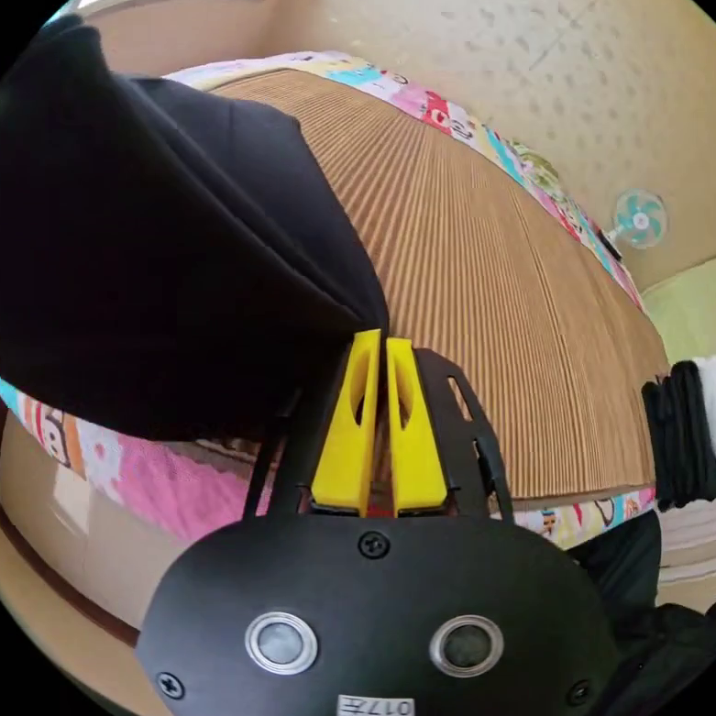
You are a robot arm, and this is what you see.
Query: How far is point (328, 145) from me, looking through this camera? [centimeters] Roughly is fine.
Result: About 28 centimeters.
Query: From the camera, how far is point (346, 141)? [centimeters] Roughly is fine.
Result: The depth is 30 centimeters.
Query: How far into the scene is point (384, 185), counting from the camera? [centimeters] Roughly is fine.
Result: Approximately 27 centimeters.
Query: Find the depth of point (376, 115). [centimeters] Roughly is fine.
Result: The depth is 39 centimeters.
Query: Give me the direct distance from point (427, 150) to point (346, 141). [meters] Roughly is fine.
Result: About 0.19 meters.
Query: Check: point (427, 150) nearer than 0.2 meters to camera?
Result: Nope
